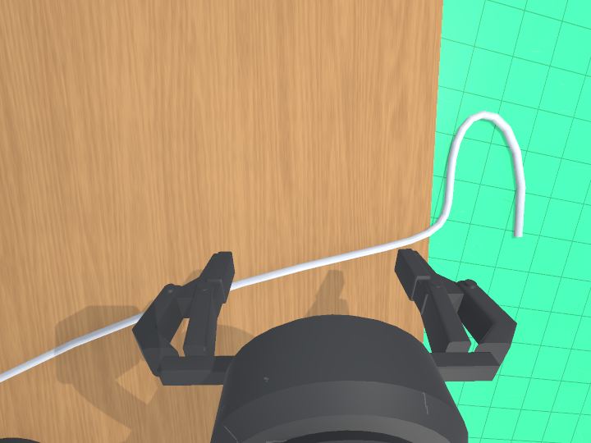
Query: depth from camera for pixel column 147, row 20
No need to be exact. Answer in a sentence.
Result: From the lens, pixel column 147, row 20 is about 18 centimeters away.
Query: Could you estimate how far pixel column 231, row 15 is from the camera? No need to be exact. Answer in a sentence.
Result: The camera is separated from pixel column 231, row 15 by 18 centimeters.
Query: In this picture, how far from the camera is pixel column 557, row 84? No need to be exact. Answer in a sentence.
Result: Pixel column 557, row 84 lies at roughly 21 centimeters from the camera.
Query: Please report the distance between the lens and pixel column 229, row 43. No need to be exact. Answer in a sentence.
Result: The distance between the lens and pixel column 229, row 43 is 18 centimeters.
Query: Find the distance between pixel column 300, row 24 and the camera. No need to be exact. Answer in a sentence.
Result: The distance from the camera to pixel column 300, row 24 is 19 centimeters.
Query: Is the separation between pixel column 452, row 48 and the camera under 11 centimeters? (Y/N)
Result: N
Query: Camera distance of pixel column 316, row 239? No need to be exact. Answer in a sentence.
Result: The estimated depth of pixel column 316, row 239 from the camera is 21 centimeters.
